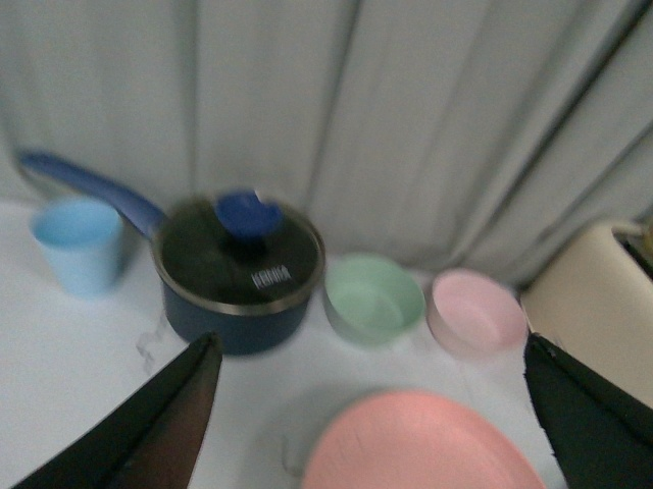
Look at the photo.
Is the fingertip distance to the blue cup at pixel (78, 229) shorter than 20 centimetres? No
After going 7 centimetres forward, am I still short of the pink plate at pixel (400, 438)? Yes
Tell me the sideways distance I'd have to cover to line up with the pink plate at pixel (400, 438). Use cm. The TCP must translate sideways to align with the pink plate at pixel (400, 438), by 6.2 centimetres right.
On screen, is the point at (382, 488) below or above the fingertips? The point at (382, 488) appears below the fingertips in the picture.
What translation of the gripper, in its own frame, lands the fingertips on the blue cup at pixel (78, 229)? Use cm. Using the gripper's own axes, the move from the fingertips to the blue cup at pixel (78, 229) is 26.7 centimetres left, 12.3 centimetres down and 29.9 centimetres forward.
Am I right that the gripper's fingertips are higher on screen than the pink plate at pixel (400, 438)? Yes.
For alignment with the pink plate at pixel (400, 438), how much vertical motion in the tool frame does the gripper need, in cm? To bring the jaws onto the pink plate at pixel (400, 438) vertically in the wrist view, the gripper should travel 27.6 centimetres down.
